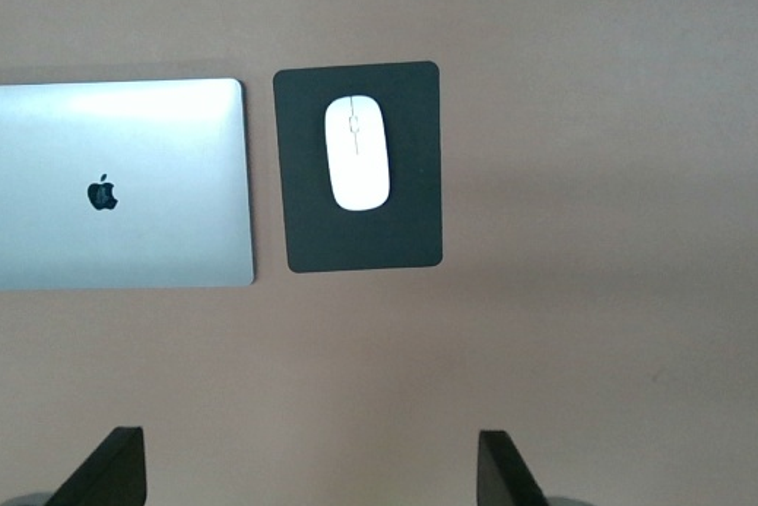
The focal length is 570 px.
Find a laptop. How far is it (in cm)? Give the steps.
Location: (94, 183)
Endpoints: (93, 84), (99, 287)
Span in pixels = √((99 − 93)² + (287 − 84)²) = 203 px
Actual span ≈ 20.9 cm
Distance = focal length × actual span / span in pixels = 570 × 20.9 / 203 = 58.7 cm
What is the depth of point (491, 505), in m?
0.14
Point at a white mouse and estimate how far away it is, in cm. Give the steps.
Location: (357, 142)
Endpoints: (350, 97), (364, 209)
Span in pixels = √((364 − 350)² + (209 − 97)²) = 113 px
Actual span ≈ 10.9 cm
Distance = focal length × actual span / span in pixels = 570 × 10.9 / 113 = 55.0 cm
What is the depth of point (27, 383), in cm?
63.5
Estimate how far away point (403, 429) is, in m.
0.65
